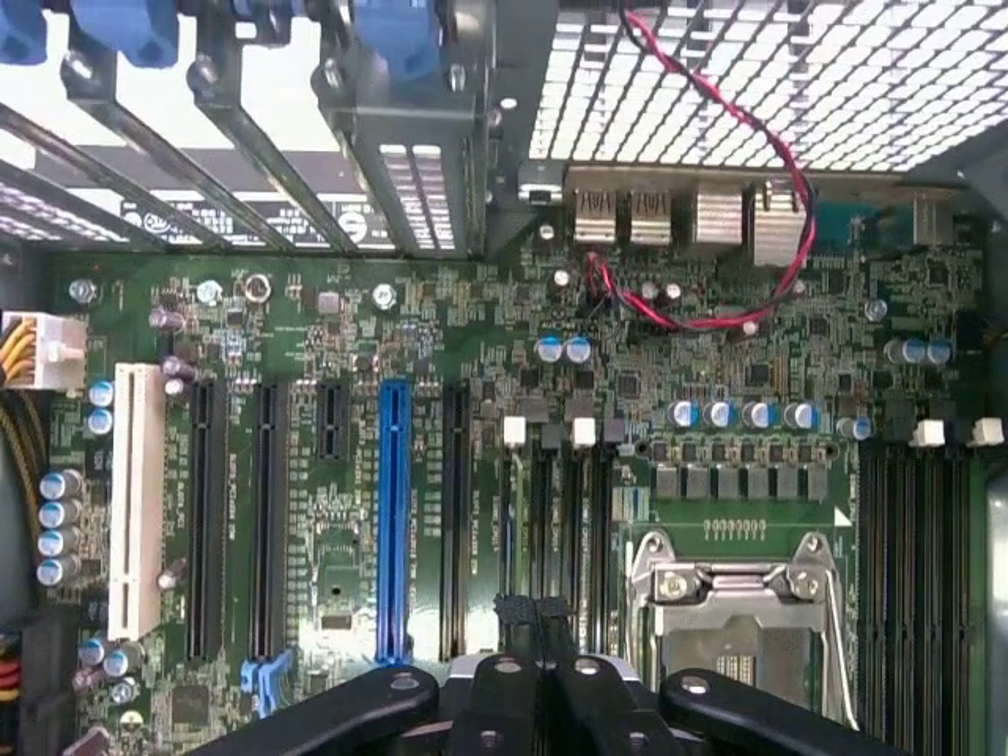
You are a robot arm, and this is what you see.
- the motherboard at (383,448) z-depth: 20.1 cm
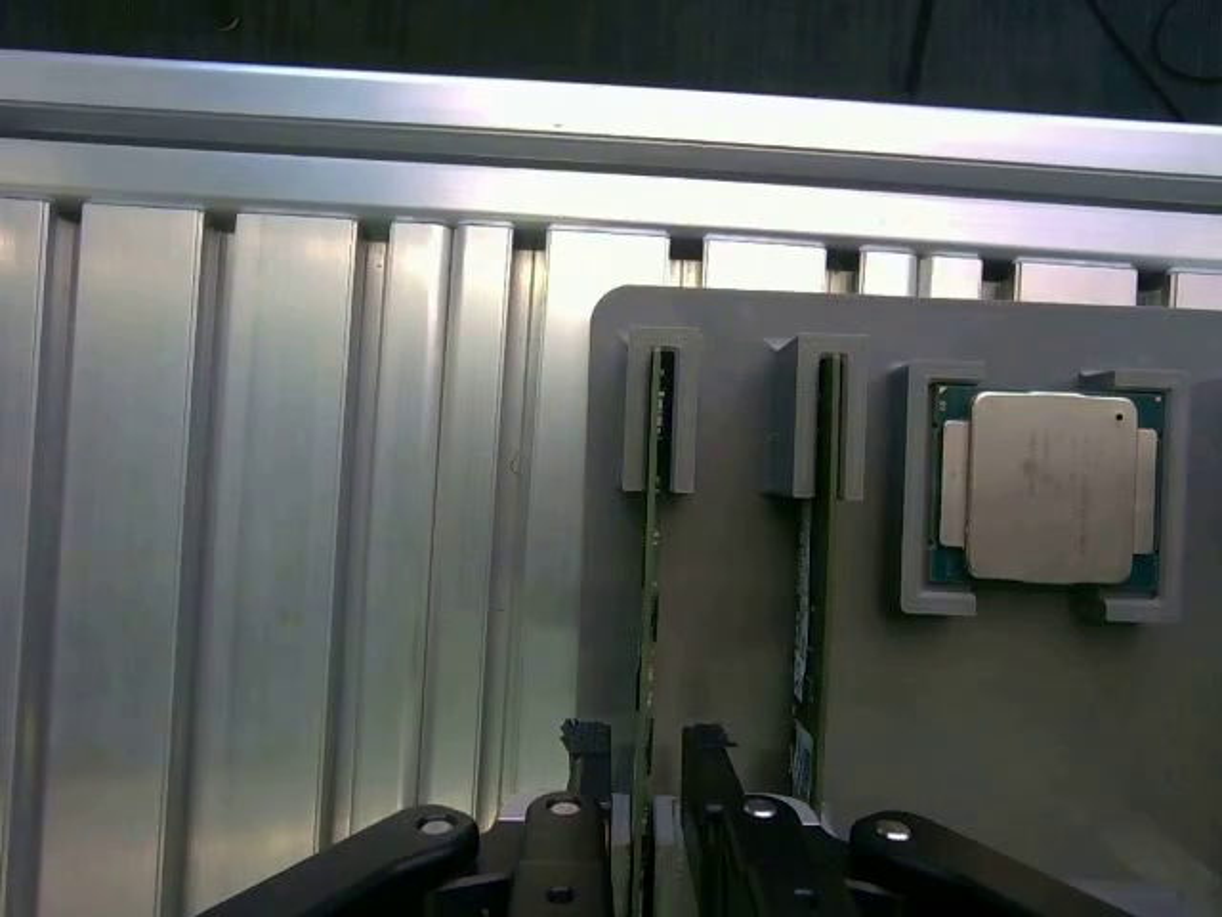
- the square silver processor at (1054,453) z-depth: 16.8 cm
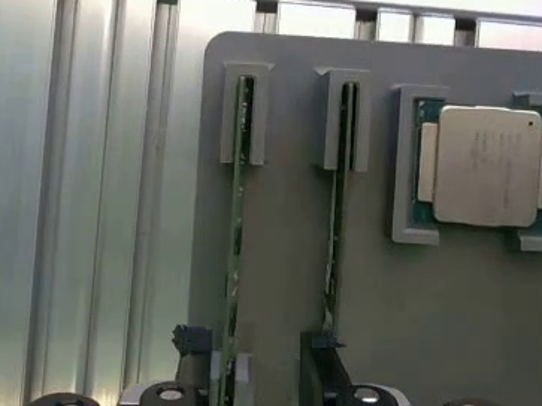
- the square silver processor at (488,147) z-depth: 21.3 cm
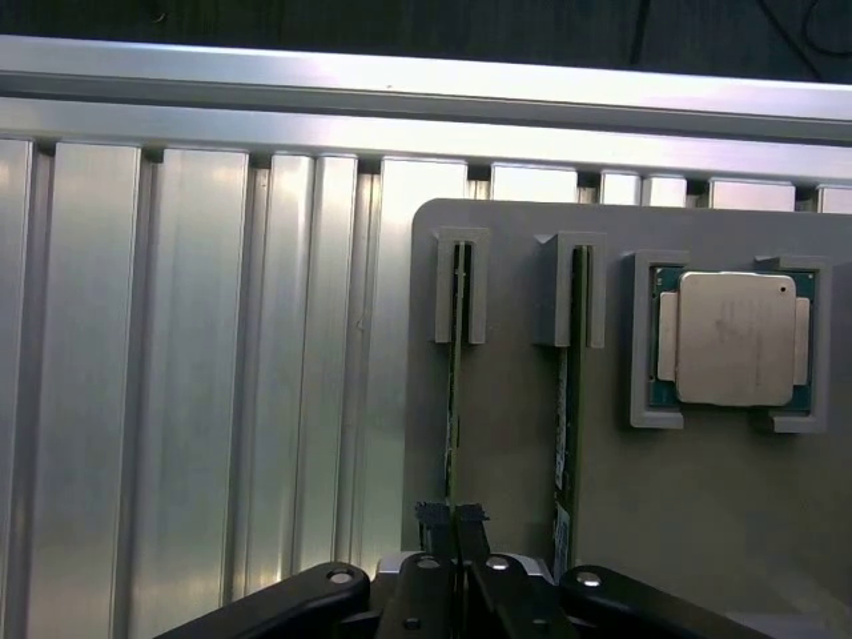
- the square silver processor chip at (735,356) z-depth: 16.7 cm
